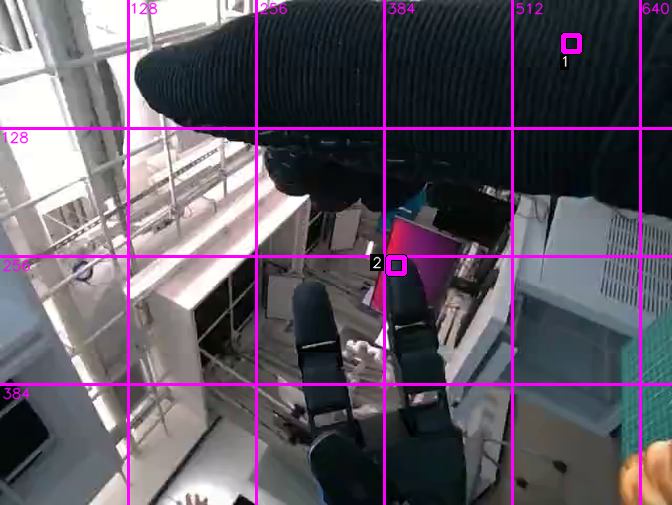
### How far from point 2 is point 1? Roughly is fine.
About 0.14m.

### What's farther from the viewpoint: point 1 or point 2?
Point 2.

